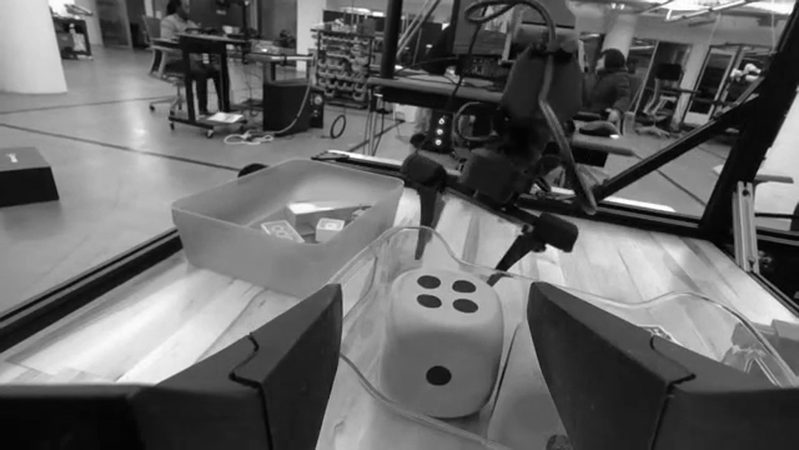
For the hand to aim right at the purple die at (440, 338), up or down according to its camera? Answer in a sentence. For the fingers to point right at the purple die at (440, 338), the wrist-cam view says move down.
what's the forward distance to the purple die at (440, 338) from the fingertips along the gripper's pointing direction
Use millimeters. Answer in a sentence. The purple die at (440, 338) lies ahead of the gripper tips, along the gripper axis, by 128 millimeters.
